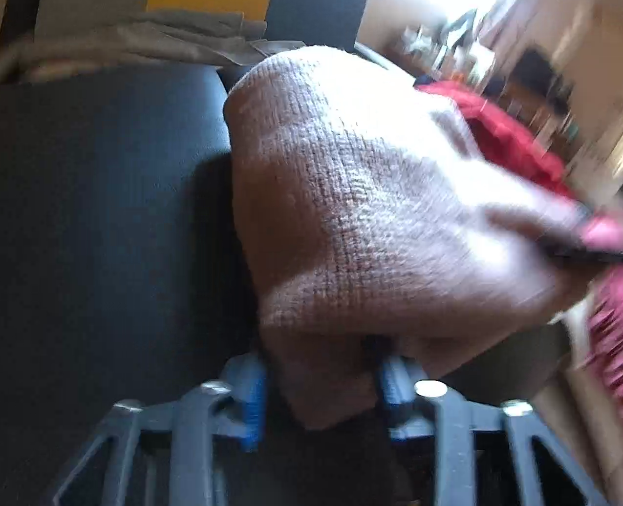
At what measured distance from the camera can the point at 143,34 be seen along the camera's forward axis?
1.719 ft

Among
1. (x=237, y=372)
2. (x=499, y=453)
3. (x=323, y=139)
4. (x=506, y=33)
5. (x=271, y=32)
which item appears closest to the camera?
(x=499, y=453)

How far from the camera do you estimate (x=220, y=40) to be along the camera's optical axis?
66.0 cm

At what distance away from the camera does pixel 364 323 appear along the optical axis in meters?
0.085

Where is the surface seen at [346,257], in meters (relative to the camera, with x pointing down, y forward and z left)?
(0.001, 0.089, -0.010)

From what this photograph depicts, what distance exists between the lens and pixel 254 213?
121 millimetres

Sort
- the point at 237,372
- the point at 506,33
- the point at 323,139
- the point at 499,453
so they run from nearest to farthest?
the point at 499,453 → the point at 237,372 → the point at 323,139 → the point at 506,33

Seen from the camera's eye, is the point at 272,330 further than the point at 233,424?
Yes

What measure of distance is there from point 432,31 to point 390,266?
6.141 ft

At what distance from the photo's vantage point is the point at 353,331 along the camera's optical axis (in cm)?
8.7

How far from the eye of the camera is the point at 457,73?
4.058ft

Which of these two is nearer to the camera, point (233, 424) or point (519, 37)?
point (233, 424)

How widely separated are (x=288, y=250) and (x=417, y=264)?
0.044m

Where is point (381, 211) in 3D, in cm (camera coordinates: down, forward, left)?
(-1.4, 9.6, -2.3)

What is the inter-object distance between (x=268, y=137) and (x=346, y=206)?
0.053 m

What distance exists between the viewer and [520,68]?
5.499 feet

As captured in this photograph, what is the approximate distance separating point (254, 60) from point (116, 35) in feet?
1.256

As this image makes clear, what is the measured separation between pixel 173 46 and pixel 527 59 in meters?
2.610

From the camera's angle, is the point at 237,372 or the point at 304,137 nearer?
the point at 237,372

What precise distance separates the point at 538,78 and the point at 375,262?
9.732ft

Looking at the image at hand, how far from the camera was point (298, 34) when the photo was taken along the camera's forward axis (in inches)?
32.50

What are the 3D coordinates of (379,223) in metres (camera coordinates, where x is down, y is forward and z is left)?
(-0.009, 0.093, -0.021)

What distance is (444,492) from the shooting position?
3.8cm
